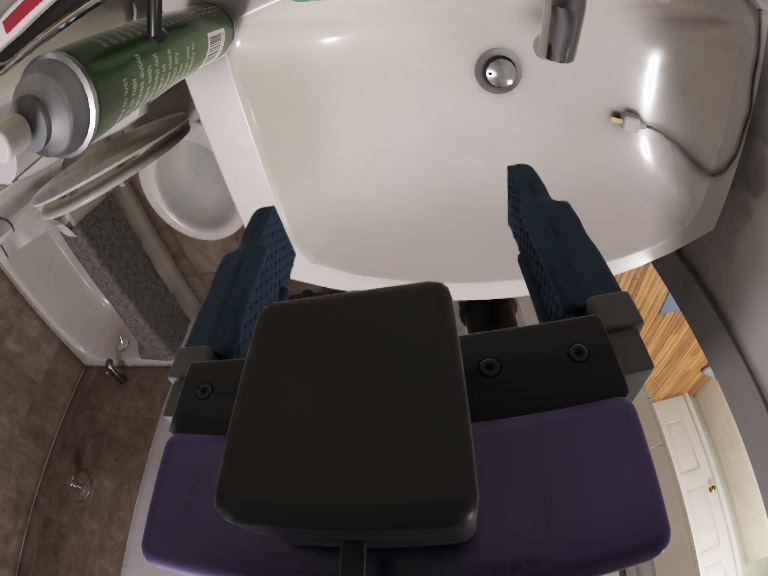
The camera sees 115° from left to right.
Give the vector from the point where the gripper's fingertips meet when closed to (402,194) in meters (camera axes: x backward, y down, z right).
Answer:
(-0.331, -0.090, 0.020)

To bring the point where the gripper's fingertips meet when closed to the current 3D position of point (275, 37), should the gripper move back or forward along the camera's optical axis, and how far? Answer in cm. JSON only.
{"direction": "forward", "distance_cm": 14.7}

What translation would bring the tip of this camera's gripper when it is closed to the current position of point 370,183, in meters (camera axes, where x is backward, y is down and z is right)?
(-0.316, -0.101, -0.021)

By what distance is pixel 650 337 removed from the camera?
7.063ft

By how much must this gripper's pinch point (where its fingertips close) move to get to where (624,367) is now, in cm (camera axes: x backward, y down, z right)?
(8.4, 4.9, 4.9)

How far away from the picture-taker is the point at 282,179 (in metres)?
0.396

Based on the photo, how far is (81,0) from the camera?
0.288 feet

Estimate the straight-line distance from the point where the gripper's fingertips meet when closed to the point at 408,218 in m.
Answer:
0.345

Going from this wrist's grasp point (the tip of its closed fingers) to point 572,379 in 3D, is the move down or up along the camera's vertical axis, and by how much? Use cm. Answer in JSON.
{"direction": "down", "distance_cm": 4.8}

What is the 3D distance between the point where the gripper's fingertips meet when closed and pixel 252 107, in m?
0.264

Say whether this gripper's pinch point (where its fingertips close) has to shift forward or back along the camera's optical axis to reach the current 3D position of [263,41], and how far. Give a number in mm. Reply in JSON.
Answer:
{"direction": "forward", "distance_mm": 143}

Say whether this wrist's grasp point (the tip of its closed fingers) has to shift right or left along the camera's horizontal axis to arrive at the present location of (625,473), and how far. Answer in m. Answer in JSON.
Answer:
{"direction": "right", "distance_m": 0.034}

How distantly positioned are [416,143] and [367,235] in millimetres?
134

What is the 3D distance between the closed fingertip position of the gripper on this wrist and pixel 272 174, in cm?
27.4

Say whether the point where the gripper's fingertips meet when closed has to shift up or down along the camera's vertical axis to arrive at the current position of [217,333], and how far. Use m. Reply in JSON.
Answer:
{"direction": "down", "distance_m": 0.045}

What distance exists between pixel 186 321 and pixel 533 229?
1934 mm

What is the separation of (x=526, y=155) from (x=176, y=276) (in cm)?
175.0

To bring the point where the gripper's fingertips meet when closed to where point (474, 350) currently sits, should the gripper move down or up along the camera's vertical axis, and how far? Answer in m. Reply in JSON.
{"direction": "down", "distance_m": 0.044}

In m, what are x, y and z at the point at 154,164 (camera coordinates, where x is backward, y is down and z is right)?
(-0.922, -0.355, -0.660)

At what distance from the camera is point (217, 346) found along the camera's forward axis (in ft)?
0.329
